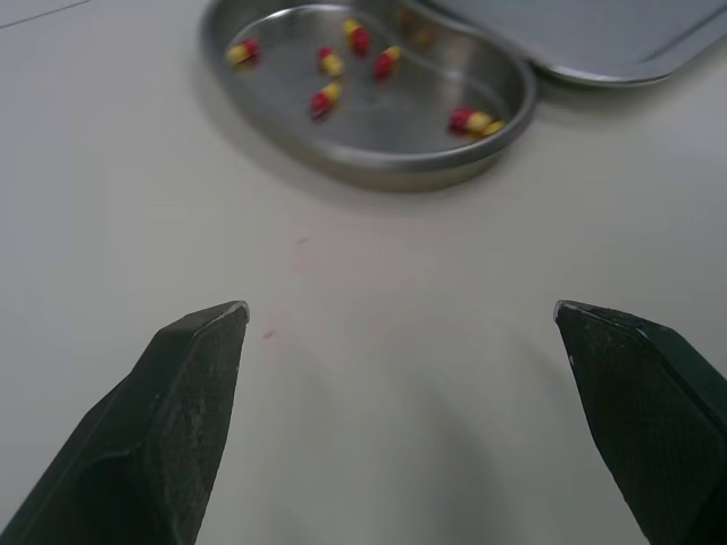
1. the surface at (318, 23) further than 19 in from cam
nope
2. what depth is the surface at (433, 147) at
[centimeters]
20.3 cm
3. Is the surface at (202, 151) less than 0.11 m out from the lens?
nope
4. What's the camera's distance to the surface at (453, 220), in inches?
7.1 in
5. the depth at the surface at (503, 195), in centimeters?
18.8 cm
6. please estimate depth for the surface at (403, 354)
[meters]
0.148 m
